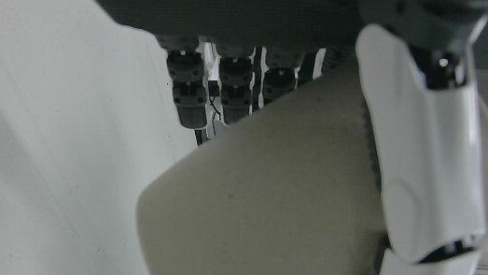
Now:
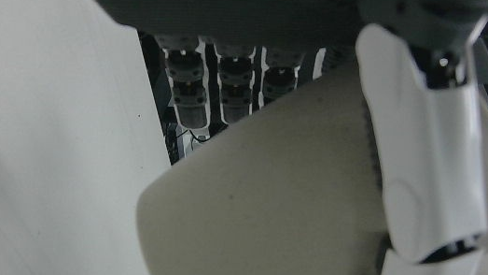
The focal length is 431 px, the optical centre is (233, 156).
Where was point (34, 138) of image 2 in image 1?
[73, 92]
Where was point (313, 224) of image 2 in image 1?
moved
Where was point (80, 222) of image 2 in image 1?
[113, 180]
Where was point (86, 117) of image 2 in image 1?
[119, 77]
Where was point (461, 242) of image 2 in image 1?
on the gripper
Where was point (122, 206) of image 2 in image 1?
[151, 170]
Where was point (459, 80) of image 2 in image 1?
on the gripper
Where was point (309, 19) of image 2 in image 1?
on the gripper
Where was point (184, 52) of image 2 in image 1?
on the gripper
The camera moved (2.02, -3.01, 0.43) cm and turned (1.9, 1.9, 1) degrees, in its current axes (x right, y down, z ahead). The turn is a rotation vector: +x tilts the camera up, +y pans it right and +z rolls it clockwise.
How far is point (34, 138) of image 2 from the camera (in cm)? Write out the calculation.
Match in image 1: (73, 92)
Lens distortion: small
Corrected for the turn = (73, 92) rotated by (-1.9, -1.9, -1) degrees = (56, 109)
Parallax in y = 109 - 138 = -29 px
Pixels from centre = 109 - 156 = -47 px
Depth = (focal length * move down - pixels from centre * move ahead) / parallax = (431 * (-3.01) - (-47) * 0.43) / (-29) = (-1297.31 - (-20.21)) / (-29) = -1277.1 / (-29) = 44.0 cm
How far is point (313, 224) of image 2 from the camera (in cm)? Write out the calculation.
Match in image 1: it moved, so can't triangulate
Estimated depth ~ 11.3 cm
